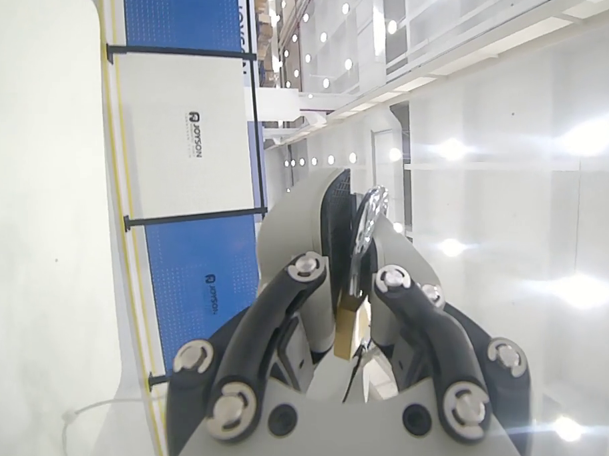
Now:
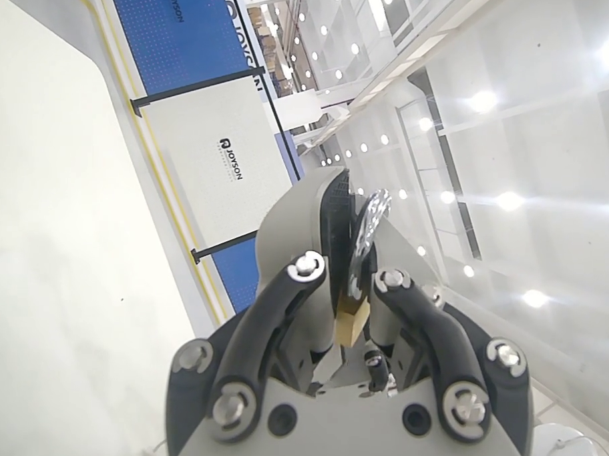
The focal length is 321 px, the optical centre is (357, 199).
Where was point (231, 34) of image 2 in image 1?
[232, 11]
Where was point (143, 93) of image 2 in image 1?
[122, 41]
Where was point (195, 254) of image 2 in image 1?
[127, 221]
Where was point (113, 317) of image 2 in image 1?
[44, 277]
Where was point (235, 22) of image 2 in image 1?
[239, 0]
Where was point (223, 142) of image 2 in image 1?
[192, 115]
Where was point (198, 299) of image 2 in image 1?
[117, 269]
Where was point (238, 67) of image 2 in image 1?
[229, 45]
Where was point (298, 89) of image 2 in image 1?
[282, 84]
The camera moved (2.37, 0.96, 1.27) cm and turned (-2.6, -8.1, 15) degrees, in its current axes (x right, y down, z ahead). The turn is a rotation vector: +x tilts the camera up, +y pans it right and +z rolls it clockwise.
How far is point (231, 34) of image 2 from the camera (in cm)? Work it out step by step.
Same point in image 1: (232, 11)
Lens distortion: small
Without the rotation = (232, 11) rotated by (2.6, 8.1, -15) degrees = (235, 34)
Parallax in x = 235 - 231 = 4 px, too small to triangulate
Depth ≈ 273.6 cm
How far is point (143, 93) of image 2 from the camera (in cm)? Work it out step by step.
Same point in image 1: (122, 41)
Lens distortion: too large to triangulate
Depth ≈ 263.8 cm
